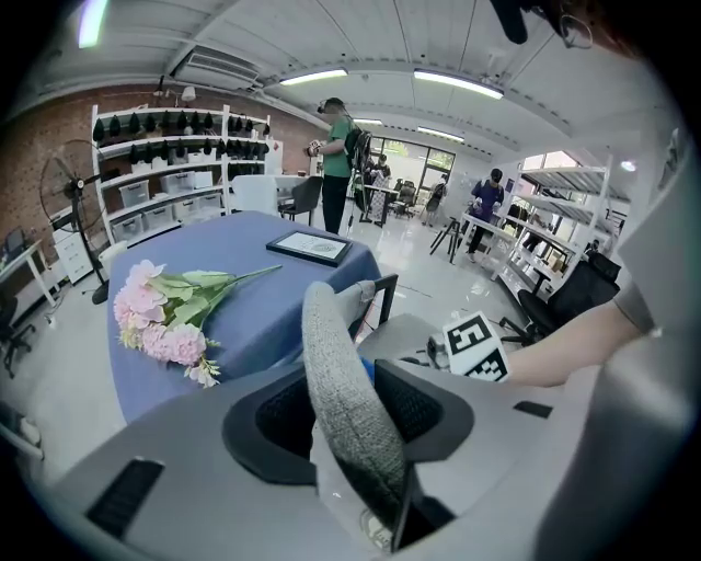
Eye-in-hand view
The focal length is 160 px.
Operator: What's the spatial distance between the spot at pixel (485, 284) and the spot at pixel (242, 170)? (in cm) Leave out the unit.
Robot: 454.4
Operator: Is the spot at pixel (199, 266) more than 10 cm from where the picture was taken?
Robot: Yep.
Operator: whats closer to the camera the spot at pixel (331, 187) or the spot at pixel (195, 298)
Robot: spot at pixel (195, 298)
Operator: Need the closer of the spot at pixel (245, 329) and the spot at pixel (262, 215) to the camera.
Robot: spot at pixel (245, 329)
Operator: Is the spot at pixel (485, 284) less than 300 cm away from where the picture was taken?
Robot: Yep.
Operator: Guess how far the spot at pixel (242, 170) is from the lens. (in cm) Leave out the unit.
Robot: 246.9
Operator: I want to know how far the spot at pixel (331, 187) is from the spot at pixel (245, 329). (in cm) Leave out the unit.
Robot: 171.1
